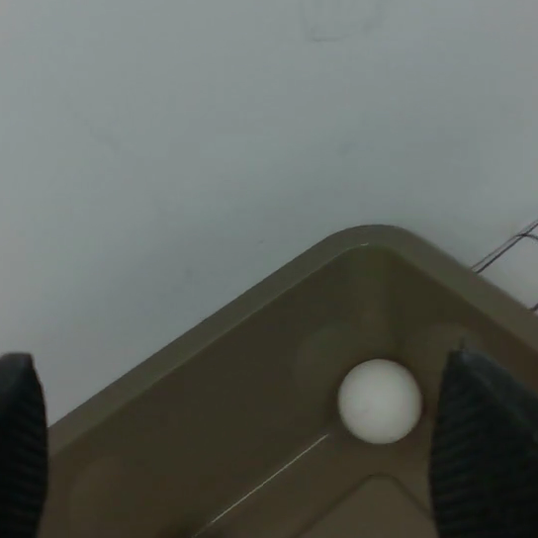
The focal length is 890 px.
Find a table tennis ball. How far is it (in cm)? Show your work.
Pixel: (380, 396)
Endpoints: (380, 359), (380, 443)
Size in pixels = 443 − 359 = 84 px
Physical size ≈ 4.1 cm
Depth = focal length × physical size / size in pixels = 890 × 4.1 / 84 = 43.4 cm
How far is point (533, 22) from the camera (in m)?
0.447
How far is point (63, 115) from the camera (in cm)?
32.9
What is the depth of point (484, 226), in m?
0.500
